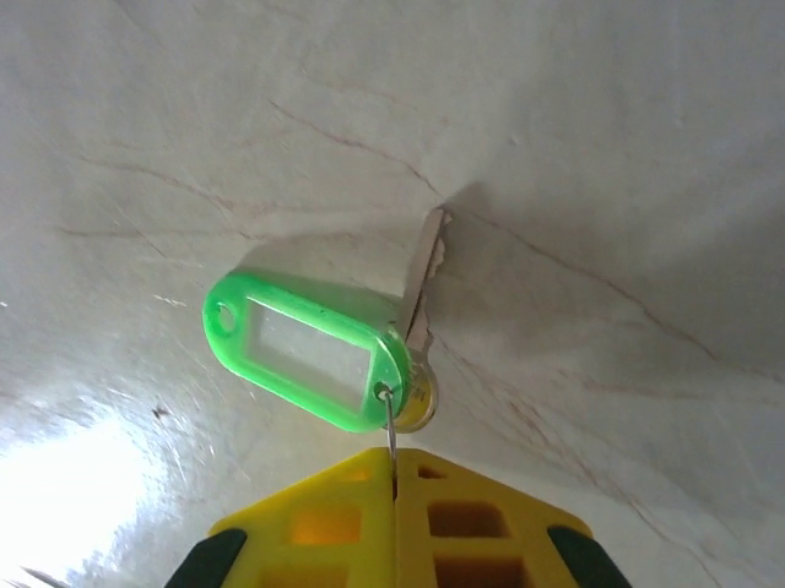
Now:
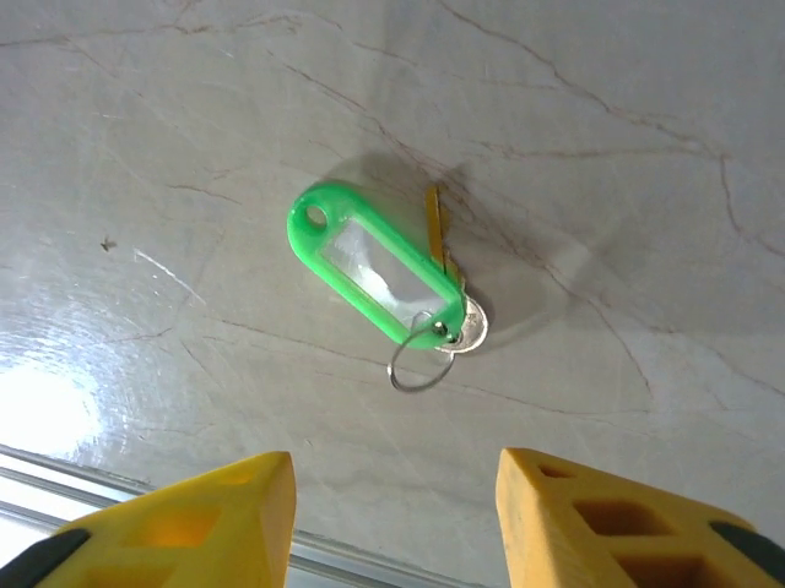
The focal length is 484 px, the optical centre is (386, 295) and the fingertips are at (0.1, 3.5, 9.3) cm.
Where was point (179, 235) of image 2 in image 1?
[229, 412]
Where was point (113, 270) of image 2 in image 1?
[163, 435]
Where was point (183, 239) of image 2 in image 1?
[232, 416]
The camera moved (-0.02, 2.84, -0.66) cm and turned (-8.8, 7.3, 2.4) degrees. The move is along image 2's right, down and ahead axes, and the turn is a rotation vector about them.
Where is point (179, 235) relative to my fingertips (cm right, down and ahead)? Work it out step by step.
Same point in image 1: (229, 412)
Lens distortion: small
Without the rotation = (229, 412) rotated by (8.8, -7.3, -2.4) degrees = (166, 347)
Disparity in y = 347 − 235 = 112 px
Pixels from centre = 347 − 295 = 52 px
Depth = (focal length × move down − pixels from centre × move ahead) ÷ disparity = (484 × 2.84 − 52 × (-0.66)) ÷ 112 = (1374.56 − (-34.32)) ÷ 112 = 1408.88 ÷ 112 = 12.6 cm
Right of the camera = (x − centre x) × depth ÷ focal length = (179 − 386) × 12.6 ÷ 484 = -5.4 cm
Down from the camera = (y − centre y) × depth ÷ focal length = (235 − 295) × 12.6 ÷ 484 = -1.6 cm
From the fingertips = (right, down, depth) − fingertips = (-5.4, -1.6, 12.6) − (0.1, 3.5, 9.3) = (-5.5, -5.1, 3.3) cm
Would closing now pinch that exact spot? no
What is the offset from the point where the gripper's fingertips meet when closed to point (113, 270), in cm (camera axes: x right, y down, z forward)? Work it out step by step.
Same point in image 1: (163, 435)
Lens distortion: small
Without the rotation = (163, 435) rotated by (8.8, -7.3, -2.4) degrees = (97, 375)
Disparity in y = 375 − 270 = 105 px
Pixels from centre = 375 − 295 = 80 px
Depth = (focal length × move down − pixels from centre × move ahead) ÷ disparity = (484 × 2.84 − 80 × (-0.66)) ÷ 105 = (1374.56 − (-52.8)) ÷ 105 = 1427.36 ÷ 105 = 13.6 cm
Right of the camera = (x − centre x) × depth ÷ focal length = (113 − 386) × 13.6 ÷ 484 = -7.7 cm
Down from the camera = (y − centre y) × depth ÷ focal length = (270 − 295) × 13.6 ÷ 484 = -0.7 cm
From the fingertips = (right, down, depth) − fingertips = (-7.7, -0.7, 13.6) − (0.1, 3.5, 9.3) = (-7.8, -4.2, 4.3) cm
Would closing now pinch that exact spot? no
